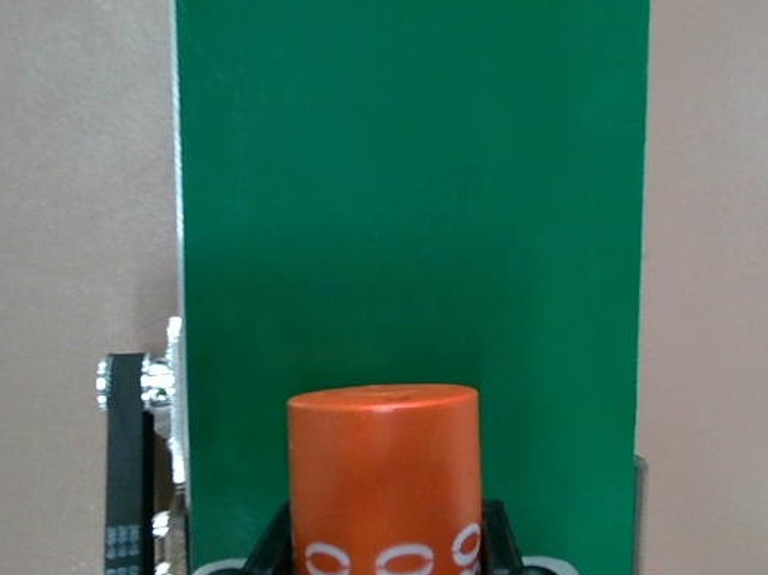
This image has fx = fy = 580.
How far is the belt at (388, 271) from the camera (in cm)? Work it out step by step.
Physical size ≈ 14.4 cm
Opposite edges: (184, 271), (639, 271)
Size in pixels = 639 - 184 = 455 px
Distance = focal length × physical size / size in pixels = 580 × 14.4 / 455 = 18.4 cm
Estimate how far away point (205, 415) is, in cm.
16.2
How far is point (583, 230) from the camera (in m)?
0.189
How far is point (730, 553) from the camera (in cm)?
31.6
